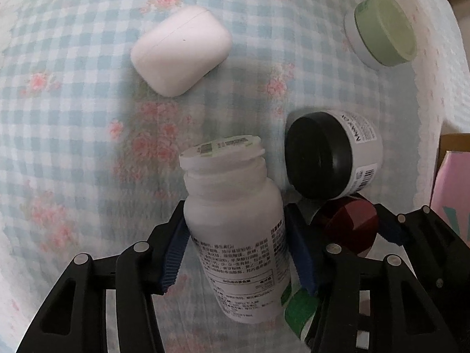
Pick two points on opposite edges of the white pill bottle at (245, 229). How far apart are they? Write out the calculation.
Physical size ≈ 4.6 cm
Edge pixels: (192, 240), (284, 222)
Size in pixels = √((284 − 192)² + (240 − 222)²) = 94 px
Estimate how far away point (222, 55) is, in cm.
11.9
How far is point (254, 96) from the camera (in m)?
0.132
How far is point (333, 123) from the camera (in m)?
0.110
